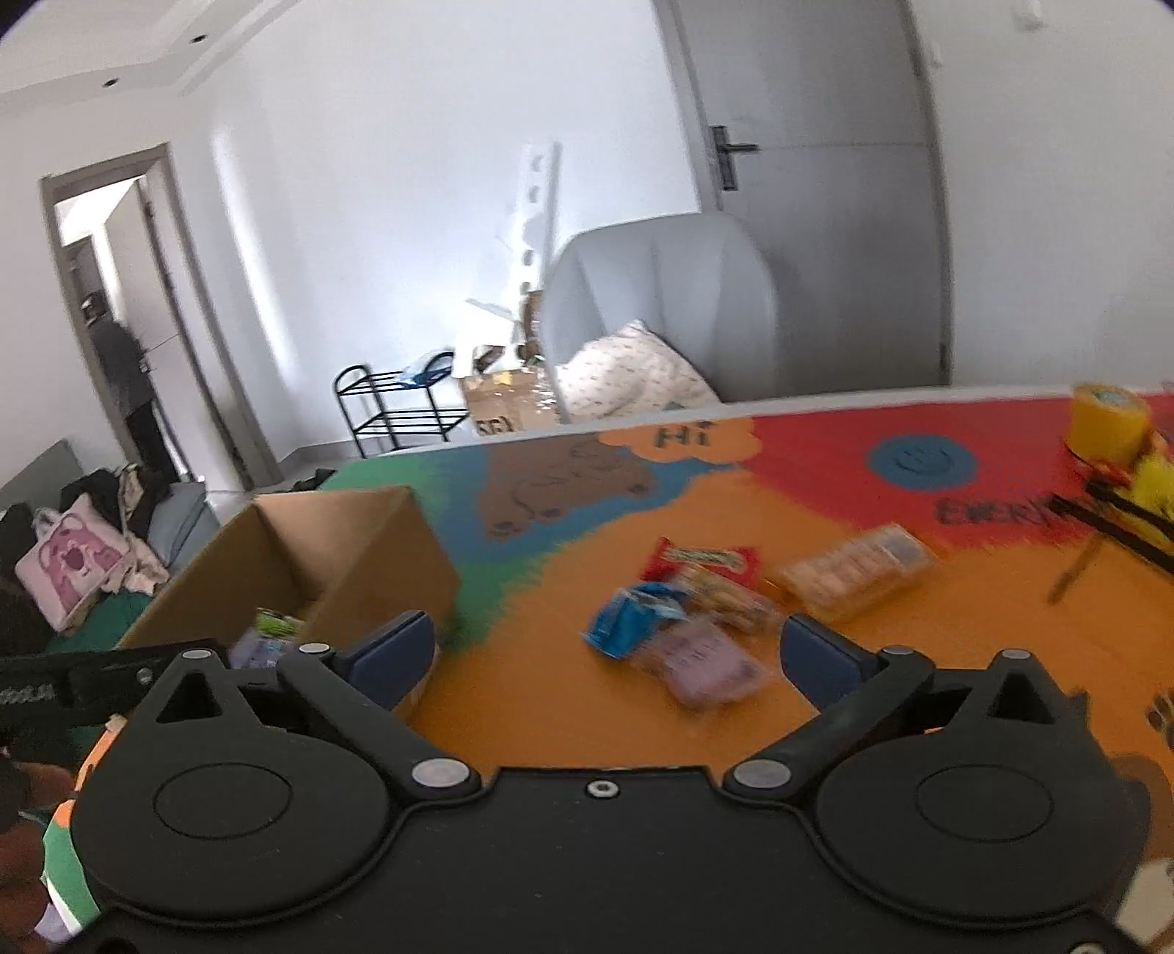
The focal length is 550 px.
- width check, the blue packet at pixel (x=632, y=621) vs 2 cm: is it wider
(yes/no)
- Yes.
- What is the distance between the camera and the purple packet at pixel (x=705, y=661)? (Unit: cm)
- 25.7 cm.
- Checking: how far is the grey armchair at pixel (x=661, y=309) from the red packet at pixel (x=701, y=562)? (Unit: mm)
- 852 mm.
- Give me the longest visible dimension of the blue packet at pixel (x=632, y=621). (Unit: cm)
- 5.8 cm.
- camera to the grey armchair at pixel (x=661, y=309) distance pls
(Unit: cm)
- 107.5 cm.
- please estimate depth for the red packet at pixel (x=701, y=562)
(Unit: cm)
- 32.6 cm.
